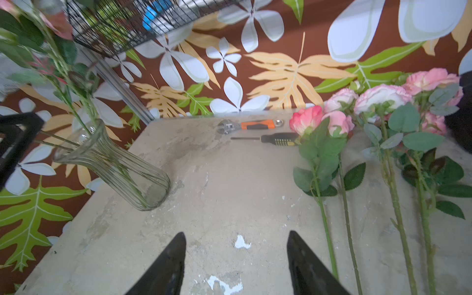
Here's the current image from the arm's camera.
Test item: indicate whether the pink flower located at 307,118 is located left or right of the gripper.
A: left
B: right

B: right

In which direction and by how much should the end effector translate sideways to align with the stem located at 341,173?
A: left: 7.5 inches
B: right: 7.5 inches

B: right: 7.5 inches

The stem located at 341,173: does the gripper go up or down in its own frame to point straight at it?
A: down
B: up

A: down

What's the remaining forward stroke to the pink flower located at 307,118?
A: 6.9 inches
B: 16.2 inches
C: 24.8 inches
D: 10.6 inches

D: 10.6 inches

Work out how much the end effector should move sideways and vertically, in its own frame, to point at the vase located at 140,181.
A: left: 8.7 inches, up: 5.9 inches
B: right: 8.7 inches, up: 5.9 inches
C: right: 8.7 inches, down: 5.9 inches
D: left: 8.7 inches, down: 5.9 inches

D: left: 8.7 inches, down: 5.9 inches

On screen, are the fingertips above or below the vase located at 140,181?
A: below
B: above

A: below

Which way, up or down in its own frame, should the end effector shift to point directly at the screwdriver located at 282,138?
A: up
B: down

B: down

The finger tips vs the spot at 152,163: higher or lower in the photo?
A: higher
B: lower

B: lower

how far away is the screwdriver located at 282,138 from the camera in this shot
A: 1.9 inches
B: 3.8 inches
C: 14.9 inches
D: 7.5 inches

C: 14.9 inches

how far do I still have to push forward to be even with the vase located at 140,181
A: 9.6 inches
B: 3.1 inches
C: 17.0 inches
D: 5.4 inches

A: 9.6 inches

